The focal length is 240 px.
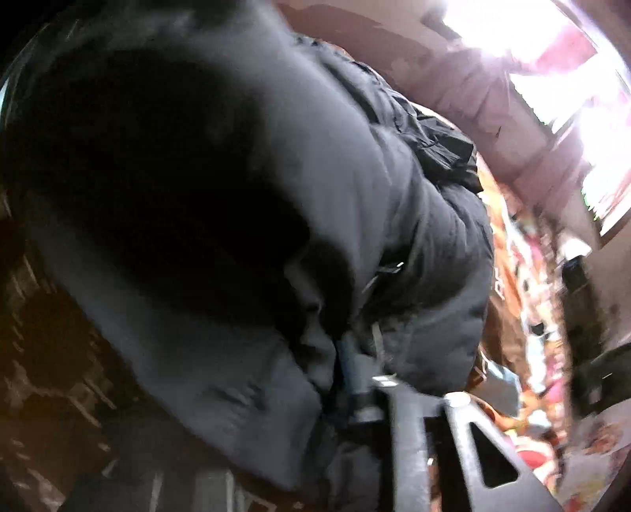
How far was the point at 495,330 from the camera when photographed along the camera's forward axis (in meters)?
0.190

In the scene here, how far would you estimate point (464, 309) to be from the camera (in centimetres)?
15.4

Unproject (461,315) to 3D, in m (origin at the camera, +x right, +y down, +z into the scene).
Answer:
(0.109, 0.030, 0.151)

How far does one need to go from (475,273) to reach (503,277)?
11.9cm

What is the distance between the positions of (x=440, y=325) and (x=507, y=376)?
148 millimetres

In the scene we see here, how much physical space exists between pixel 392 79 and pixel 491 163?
652mm

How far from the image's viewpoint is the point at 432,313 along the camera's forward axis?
147 mm

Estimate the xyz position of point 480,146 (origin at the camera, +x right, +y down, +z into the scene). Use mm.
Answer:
(831, -628, 856)

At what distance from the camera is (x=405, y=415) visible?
5.7 cm

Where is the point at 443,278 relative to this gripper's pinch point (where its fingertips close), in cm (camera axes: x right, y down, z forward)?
(8.9, -3.3, 2.2)

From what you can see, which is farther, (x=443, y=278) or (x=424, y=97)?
(x=424, y=97)

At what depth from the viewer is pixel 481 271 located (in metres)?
0.175

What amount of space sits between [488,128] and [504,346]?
3.785 ft

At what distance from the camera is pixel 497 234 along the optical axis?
27.9 cm

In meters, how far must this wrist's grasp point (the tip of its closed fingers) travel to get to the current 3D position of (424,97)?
1.200

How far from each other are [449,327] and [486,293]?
0.061 meters

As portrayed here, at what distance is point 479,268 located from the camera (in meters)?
0.175

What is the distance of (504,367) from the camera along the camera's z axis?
18.2 centimetres

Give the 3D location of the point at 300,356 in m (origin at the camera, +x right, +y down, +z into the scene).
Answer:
(-0.005, 0.031, 0.089)

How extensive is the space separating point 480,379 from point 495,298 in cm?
8.5

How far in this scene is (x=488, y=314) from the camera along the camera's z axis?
0.192m
